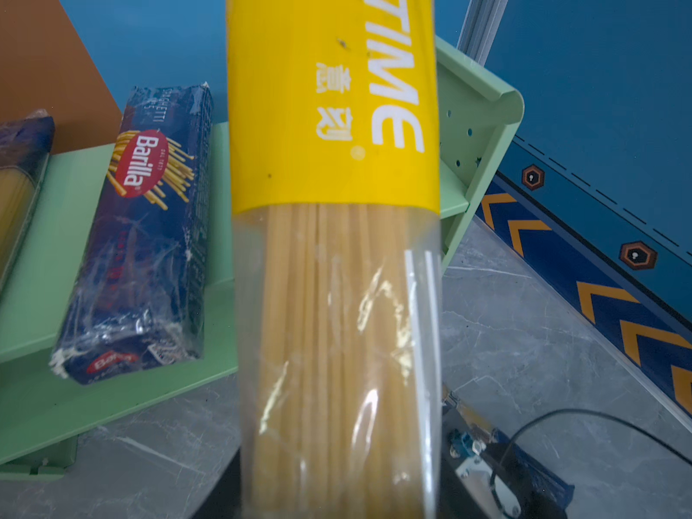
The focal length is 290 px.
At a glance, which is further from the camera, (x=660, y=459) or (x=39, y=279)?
(x=660, y=459)

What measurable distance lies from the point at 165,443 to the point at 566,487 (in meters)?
0.508

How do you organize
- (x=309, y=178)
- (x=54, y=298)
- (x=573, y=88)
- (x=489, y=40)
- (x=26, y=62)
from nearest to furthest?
(x=309, y=178) < (x=54, y=298) < (x=26, y=62) < (x=573, y=88) < (x=489, y=40)

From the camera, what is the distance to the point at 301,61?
7.1cm

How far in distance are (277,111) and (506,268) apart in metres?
0.596

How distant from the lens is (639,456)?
15.88 inches

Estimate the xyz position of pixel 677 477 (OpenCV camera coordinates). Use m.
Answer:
(0.429, 0.263, 0.393)

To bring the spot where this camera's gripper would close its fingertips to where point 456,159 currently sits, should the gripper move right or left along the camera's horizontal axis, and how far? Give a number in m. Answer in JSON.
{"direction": "right", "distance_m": 0.107}

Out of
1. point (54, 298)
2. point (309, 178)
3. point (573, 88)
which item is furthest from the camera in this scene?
point (573, 88)

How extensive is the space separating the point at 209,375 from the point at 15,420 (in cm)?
18.6

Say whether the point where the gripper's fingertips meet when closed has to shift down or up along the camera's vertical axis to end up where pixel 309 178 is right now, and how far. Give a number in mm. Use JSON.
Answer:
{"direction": "up", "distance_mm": 67}

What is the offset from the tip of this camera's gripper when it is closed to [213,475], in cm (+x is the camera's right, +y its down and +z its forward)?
(-16.6, 20.7, 27.5)

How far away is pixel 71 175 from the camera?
260 mm

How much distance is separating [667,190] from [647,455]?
1.096ft

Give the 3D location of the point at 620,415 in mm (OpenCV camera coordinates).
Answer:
(394, 209, 431)

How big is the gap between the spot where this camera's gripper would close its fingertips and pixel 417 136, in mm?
84

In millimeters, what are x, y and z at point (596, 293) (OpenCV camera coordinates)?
(449, 57, 534)

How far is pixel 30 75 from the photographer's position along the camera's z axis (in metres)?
0.297

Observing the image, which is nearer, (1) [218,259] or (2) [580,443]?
(1) [218,259]

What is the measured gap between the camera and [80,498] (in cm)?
35.0

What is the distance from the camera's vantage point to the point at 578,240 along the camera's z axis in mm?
528

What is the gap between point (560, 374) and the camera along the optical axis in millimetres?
460

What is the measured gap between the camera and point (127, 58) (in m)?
0.328

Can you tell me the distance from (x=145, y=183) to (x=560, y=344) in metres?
0.595

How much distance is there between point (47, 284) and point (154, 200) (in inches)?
3.88

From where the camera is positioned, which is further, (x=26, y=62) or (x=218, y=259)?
(x=26, y=62)

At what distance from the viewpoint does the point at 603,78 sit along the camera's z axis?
0.415 m
